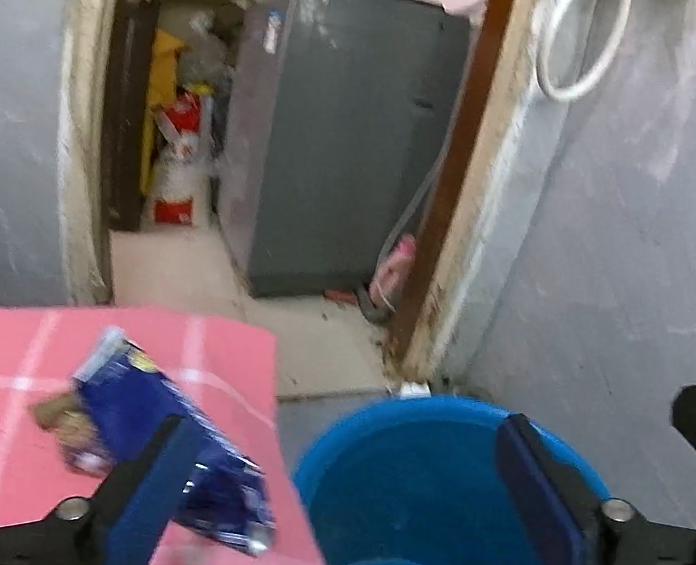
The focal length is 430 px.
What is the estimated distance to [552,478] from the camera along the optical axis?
78 mm

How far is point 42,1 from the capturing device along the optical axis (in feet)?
1.215

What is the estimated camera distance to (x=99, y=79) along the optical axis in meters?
0.497

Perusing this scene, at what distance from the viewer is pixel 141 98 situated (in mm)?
1172

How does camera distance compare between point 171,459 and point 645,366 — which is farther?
point 645,366

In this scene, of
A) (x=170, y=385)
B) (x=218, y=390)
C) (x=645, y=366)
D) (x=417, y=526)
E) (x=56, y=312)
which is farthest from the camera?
(x=645, y=366)

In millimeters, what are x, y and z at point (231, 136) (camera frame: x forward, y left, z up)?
(1276, 365, 463)

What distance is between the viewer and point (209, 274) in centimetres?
125.2

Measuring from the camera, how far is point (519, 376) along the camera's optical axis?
2.777 feet

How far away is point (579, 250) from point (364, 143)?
58.7cm

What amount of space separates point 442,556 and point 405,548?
4.8 cm

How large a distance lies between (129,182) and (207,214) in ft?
1.061

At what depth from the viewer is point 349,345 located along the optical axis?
1099 mm

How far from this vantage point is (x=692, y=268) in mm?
491

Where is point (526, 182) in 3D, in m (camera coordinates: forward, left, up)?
(0.784, -0.351, 0.199)

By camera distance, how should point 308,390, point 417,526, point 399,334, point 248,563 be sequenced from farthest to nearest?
point 399,334
point 308,390
point 417,526
point 248,563

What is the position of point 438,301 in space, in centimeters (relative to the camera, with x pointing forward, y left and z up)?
(91.3, -19.5, -4.0)

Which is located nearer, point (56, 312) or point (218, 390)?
point (218, 390)

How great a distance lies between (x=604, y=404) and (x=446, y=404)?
0.454m

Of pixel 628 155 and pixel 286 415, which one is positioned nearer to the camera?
pixel 628 155

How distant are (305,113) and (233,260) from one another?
1.738 feet

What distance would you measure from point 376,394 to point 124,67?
1.201 meters

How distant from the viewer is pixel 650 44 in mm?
513
